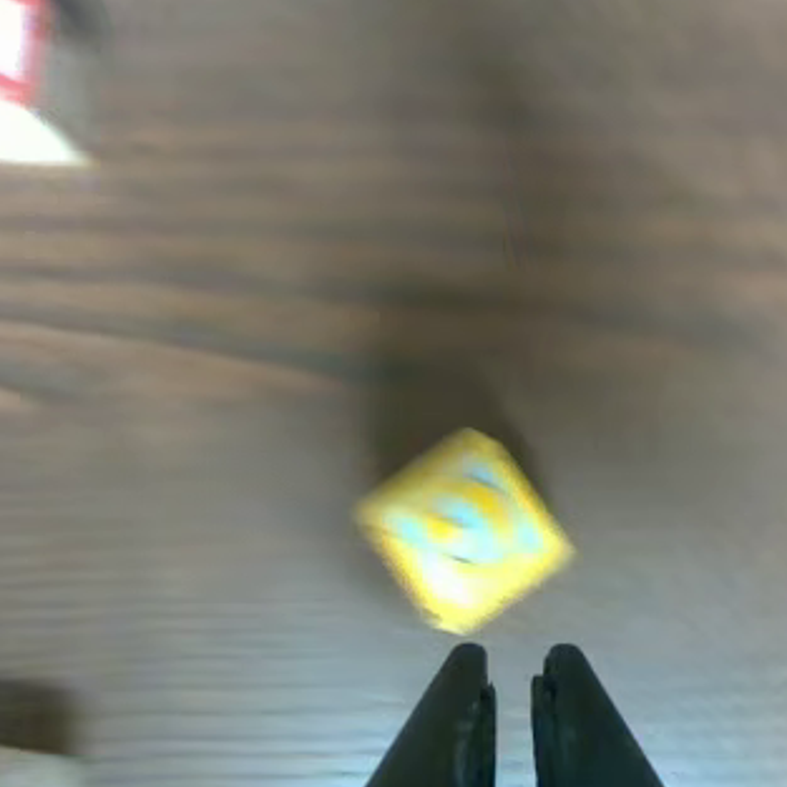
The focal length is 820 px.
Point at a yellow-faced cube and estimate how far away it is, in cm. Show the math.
Pixel: (456, 519)
Edge pixels: (414, 461), (512, 601)
Size in the image = sqrt((512 - 414)^2 + (601 - 461)^2) = 171 px
Actual size ≈ 3.4 cm
Distance from the camera = focal length * actual size / size in the image = 820 * 3.4 / 171 = 16.3 cm
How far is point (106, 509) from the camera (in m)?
0.19
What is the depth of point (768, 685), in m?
0.19
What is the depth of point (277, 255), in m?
0.20
